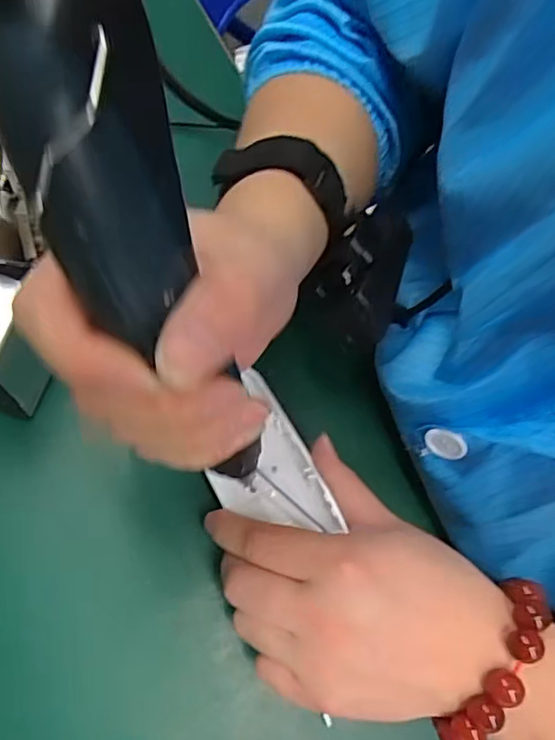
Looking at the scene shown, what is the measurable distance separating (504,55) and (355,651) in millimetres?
236

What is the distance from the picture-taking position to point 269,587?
0.247 m

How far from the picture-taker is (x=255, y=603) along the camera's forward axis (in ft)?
0.817

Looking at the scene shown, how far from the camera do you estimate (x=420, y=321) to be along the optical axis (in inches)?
14.68

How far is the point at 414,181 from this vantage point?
362 millimetres

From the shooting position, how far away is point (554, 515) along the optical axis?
26.7 cm

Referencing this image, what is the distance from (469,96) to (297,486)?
0.190m

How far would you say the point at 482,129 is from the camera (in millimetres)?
257

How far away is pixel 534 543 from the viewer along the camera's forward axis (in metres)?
0.280

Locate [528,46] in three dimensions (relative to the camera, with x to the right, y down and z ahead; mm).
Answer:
(83, -109, 234)

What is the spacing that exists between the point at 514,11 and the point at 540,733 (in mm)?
277

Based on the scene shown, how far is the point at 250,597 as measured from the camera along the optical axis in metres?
0.251

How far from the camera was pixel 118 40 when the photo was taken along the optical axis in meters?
0.127

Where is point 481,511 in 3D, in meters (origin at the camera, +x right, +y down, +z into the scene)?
(0.094, 0.074, 0.292)

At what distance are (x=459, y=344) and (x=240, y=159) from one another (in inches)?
5.23

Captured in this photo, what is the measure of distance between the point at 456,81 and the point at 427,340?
0.407ft

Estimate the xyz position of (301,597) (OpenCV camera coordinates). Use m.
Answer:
(0.007, 0.101, 0.240)

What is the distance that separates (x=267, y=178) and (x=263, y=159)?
0.013 m
